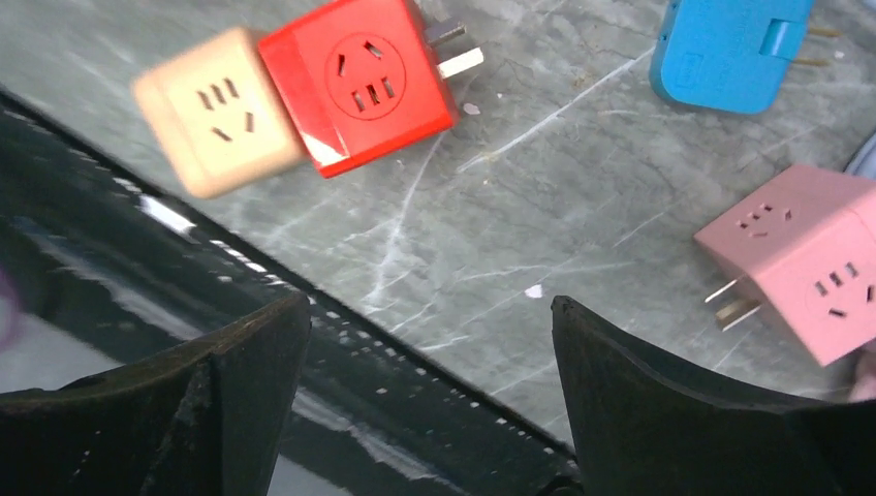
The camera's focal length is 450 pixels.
Rotate the picture so its left edge becomes the top. Is the blue adapter now above or below the beige cube at (208,98)? below
The gripper is over the blue adapter and must go to the beige cube at (208,98). Which way across the image should it move, left or right? left
